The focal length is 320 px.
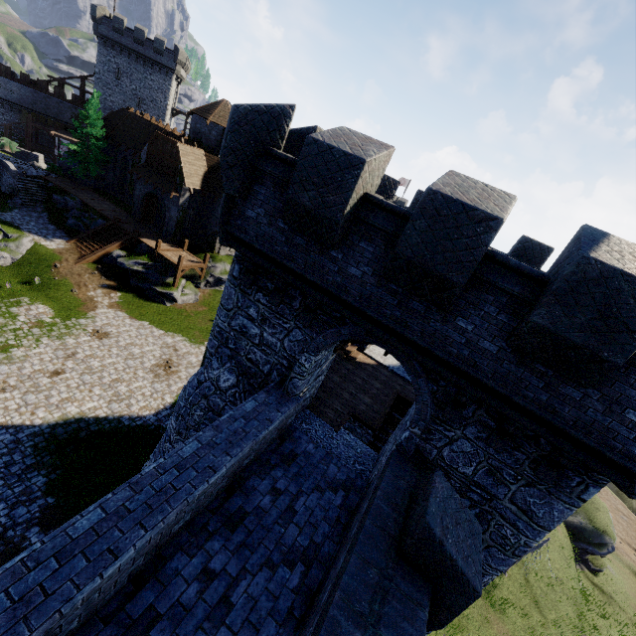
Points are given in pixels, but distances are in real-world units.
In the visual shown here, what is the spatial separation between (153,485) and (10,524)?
13083mm

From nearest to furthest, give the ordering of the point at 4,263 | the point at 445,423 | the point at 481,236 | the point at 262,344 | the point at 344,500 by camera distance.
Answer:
the point at 481,236 < the point at 445,423 < the point at 344,500 < the point at 262,344 < the point at 4,263

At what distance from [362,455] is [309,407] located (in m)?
2.29

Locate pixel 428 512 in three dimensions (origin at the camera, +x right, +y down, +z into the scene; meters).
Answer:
(1.78, 3.11, 5.10)

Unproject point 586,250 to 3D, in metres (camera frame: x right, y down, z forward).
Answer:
(4.01, -1.00, 4.74)

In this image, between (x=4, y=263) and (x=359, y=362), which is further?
(x=4, y=263)

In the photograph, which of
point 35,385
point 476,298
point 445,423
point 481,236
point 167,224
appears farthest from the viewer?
point 167,224

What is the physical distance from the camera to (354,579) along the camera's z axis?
473 cm

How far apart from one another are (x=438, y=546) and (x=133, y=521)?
4.70 meters

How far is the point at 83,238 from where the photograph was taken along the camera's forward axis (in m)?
29.1

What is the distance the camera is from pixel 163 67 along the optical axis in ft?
154

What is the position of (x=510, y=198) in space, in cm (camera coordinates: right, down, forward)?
(345, -215, 570)

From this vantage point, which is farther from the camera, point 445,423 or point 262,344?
point 262,344

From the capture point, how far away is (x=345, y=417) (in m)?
11.2

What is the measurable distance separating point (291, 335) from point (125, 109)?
142ft

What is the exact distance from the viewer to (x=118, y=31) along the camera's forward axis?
143ft

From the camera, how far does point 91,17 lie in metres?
42.7

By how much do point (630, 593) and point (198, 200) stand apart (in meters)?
59.3

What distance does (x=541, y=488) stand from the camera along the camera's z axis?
6543mm

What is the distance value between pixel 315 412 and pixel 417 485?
461cm

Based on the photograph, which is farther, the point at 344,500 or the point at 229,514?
the point at 344,500

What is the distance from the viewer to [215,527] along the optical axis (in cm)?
619

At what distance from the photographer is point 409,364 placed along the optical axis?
281 inches
